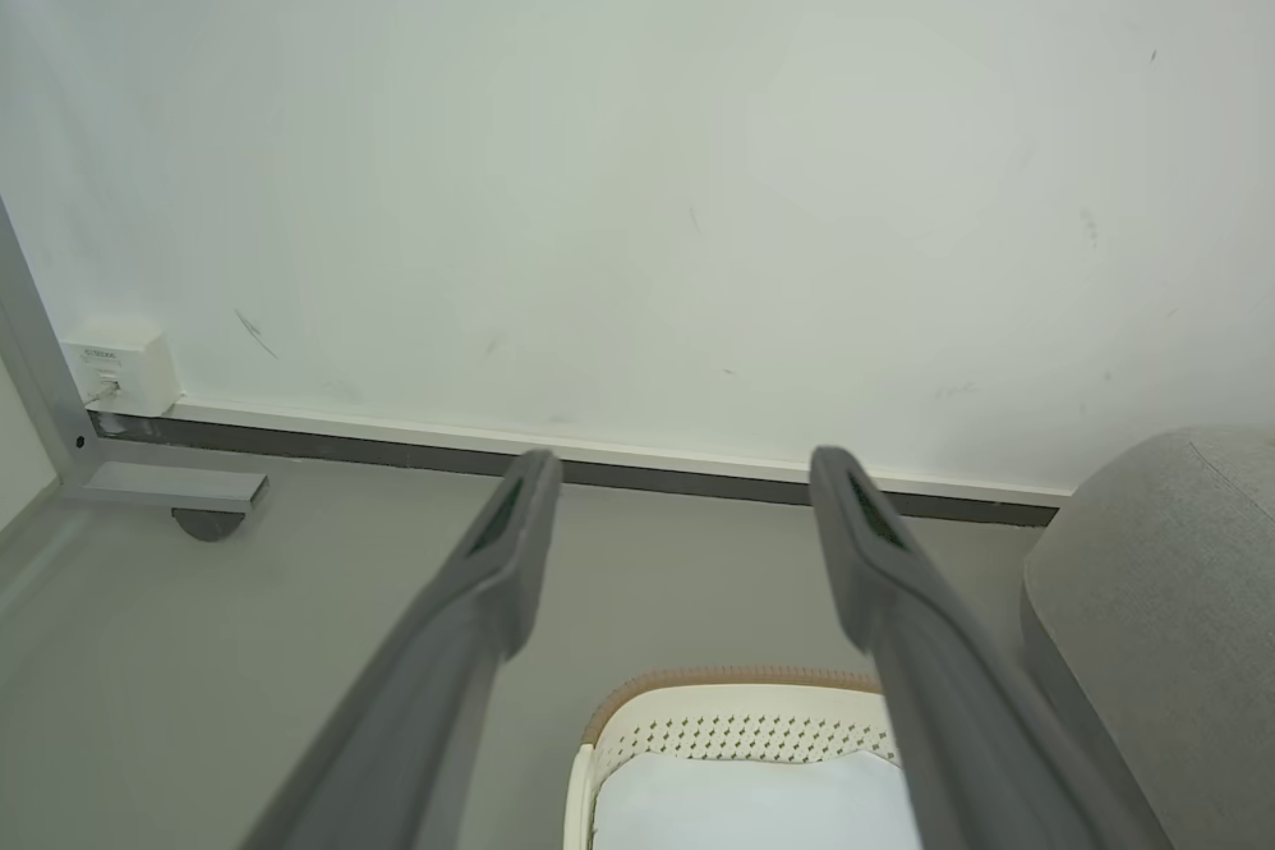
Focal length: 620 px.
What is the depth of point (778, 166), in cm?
62.9
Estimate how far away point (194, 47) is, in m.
0.546
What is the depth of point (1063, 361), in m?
0.773
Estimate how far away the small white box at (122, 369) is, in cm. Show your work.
Physical size ≈ 10.5 cm
Opposite edges: (108, 323), (136, 414)
Apparent size = √((136 - 108)² + (414 - 323)²) = 95 px
Distance from the camera = focal length · physical size / apparent size = 620 · 10.5 / 95 = 68.5 cm
